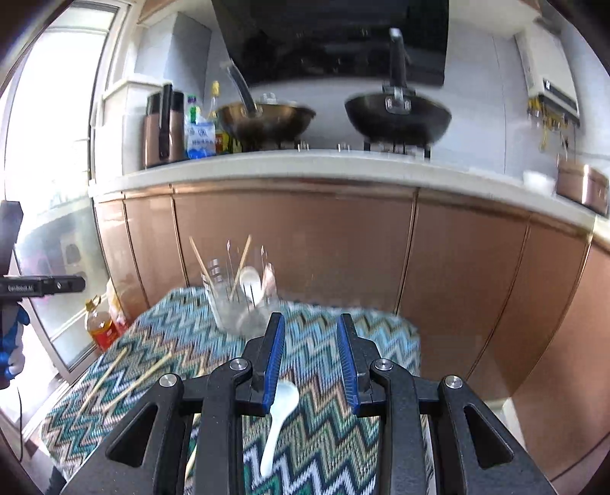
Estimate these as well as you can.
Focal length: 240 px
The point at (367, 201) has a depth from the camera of 429 millimetres.
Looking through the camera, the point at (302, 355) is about 396 millimetres away.
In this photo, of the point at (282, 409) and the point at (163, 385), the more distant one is the point at (282, 409).
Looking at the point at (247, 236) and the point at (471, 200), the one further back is the point at (247, 236).
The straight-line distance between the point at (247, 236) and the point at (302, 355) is 285 millimetres.
